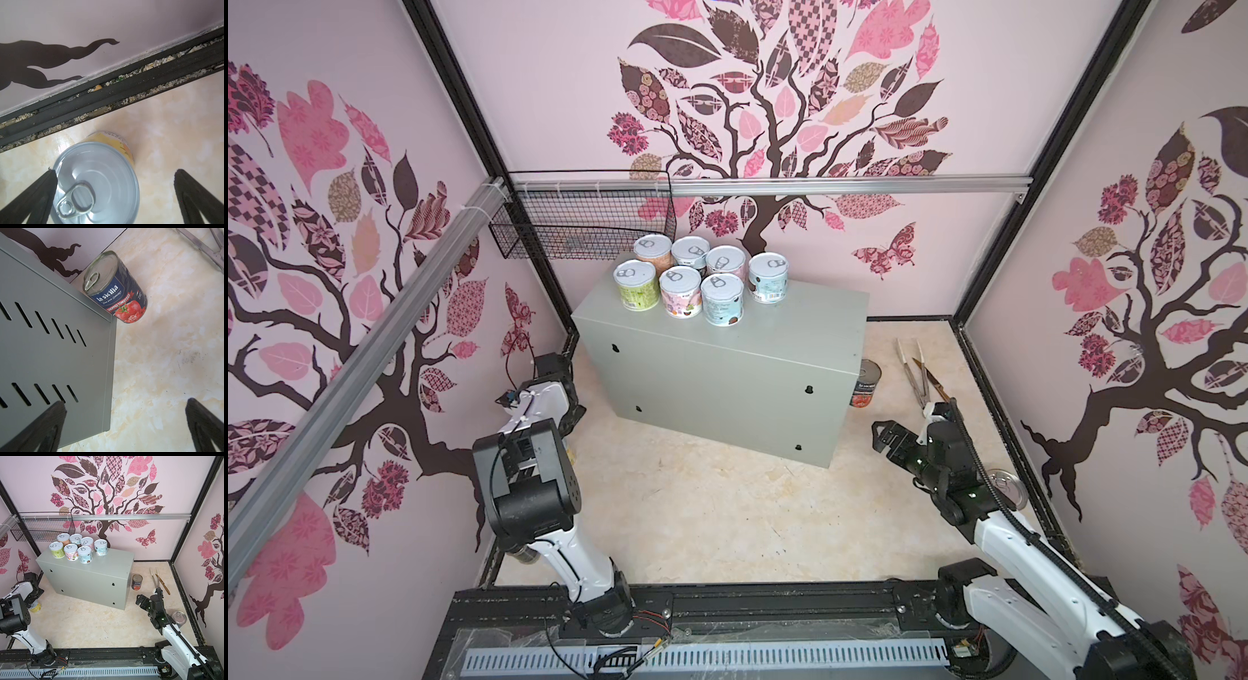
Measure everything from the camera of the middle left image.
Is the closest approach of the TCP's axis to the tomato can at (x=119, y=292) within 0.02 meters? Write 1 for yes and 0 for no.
0
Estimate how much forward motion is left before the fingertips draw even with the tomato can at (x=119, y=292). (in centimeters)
13.8 centimeters
